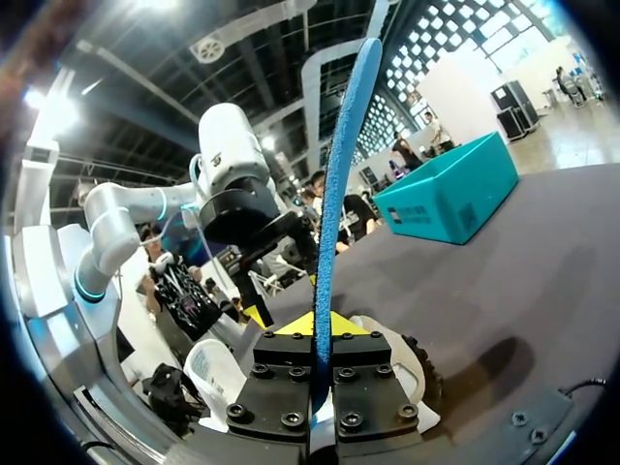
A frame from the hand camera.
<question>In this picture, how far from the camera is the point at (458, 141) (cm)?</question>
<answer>443.4 cm</answer>
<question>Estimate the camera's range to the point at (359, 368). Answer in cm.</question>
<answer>6.7 cm</answer>
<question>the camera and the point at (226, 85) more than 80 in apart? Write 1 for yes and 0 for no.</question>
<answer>1</answer>
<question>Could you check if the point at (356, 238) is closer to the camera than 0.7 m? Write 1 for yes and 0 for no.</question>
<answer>0</answer>
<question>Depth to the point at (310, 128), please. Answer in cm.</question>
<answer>682.8 cm</answer>
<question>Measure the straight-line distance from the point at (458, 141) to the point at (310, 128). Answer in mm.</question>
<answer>5153 mm</answer>
